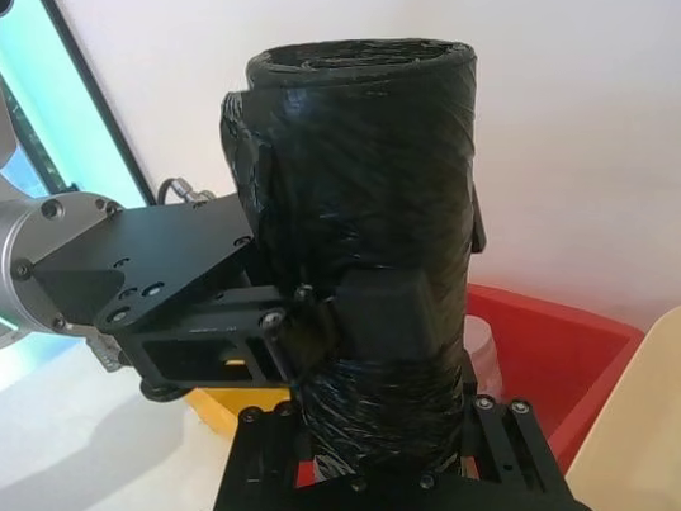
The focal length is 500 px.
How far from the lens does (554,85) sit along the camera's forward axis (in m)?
0.34

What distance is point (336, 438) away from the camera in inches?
5.27

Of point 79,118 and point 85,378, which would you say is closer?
point 85,378

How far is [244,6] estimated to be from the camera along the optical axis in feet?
1.71

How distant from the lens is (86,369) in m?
0.66

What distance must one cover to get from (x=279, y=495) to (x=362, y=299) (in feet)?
0.16

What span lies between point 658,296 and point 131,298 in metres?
0.37

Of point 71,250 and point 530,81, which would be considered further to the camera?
point 530,81

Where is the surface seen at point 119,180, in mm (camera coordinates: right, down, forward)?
(-457, -155, 1053)

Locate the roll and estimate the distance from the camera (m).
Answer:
[372,173], 0.089 m

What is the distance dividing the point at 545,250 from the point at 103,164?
1018mm

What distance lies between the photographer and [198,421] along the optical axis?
19.95 inches

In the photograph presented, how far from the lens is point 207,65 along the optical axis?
2.036 ft

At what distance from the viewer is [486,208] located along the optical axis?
1.414 ft

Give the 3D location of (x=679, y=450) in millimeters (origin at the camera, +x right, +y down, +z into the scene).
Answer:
(225, 130, 317)

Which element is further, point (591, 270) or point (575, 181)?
point (591, 270)

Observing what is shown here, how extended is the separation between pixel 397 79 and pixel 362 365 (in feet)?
0.22

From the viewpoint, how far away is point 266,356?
0.369 ft
